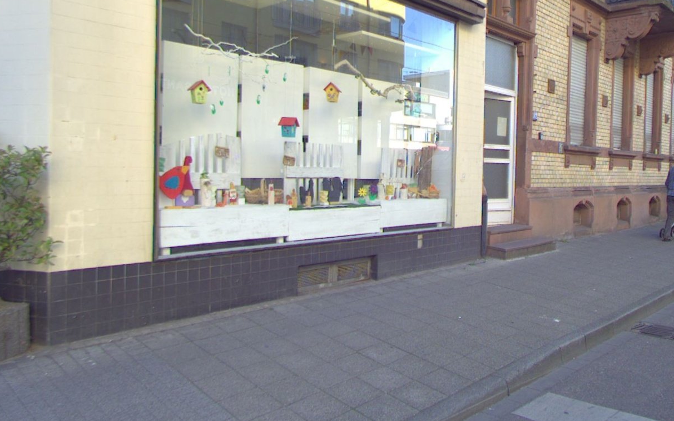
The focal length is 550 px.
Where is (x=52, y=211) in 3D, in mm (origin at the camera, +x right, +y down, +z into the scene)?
(-1984, 0, 4138)

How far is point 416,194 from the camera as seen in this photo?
7.21 metres

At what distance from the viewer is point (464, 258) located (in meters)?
7.49

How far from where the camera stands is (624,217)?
12.2m

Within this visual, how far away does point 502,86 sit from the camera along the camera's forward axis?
339 inches

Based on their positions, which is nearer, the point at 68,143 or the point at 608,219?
the point at 68,143

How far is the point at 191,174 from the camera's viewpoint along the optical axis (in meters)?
5.31

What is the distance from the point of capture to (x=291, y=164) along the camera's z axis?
6.03 m

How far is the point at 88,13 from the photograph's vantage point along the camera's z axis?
4161mm

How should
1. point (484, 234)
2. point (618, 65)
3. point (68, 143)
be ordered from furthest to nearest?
point (618, 65) → point (484, 234) → point (68, 143)

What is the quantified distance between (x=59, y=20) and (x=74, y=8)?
13 cm

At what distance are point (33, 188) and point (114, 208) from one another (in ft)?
1.80

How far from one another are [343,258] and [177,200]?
76.6 inches

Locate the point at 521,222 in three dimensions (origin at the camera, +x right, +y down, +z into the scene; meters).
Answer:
(3.02, 0.20, 8.80)

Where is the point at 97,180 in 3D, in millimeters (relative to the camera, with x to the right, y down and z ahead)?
(-1763, -219, 4319)

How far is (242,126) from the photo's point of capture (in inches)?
234

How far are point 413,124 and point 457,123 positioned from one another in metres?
0.95

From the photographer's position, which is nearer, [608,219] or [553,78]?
[553,78]

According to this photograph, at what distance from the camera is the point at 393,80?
24.0ft

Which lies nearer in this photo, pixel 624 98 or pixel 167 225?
pixel 167 225

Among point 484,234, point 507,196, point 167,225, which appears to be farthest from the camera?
point 507,196

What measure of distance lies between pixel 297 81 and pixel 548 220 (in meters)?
5.35

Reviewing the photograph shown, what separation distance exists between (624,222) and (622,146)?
1655 millimetres
